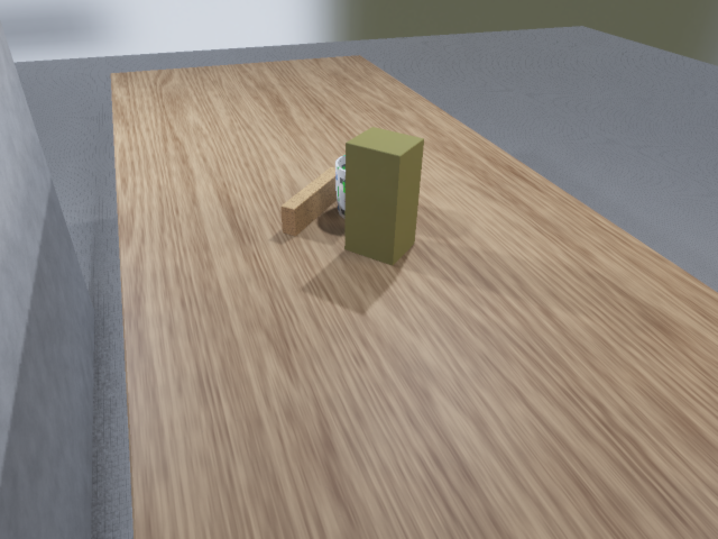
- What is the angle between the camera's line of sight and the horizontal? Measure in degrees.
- Approximately 35°
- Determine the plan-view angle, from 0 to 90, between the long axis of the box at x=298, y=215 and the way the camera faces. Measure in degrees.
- Approximately 25°
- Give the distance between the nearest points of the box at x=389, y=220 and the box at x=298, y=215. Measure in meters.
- Approximately 0.079 m
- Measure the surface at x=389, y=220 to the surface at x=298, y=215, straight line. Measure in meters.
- Approximately 0.153 m
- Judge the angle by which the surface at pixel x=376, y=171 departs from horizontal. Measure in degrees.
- Approximately 90°
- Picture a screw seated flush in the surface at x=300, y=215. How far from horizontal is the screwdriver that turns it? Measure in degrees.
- Approximately 0°
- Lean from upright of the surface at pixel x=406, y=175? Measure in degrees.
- Approximately 0°
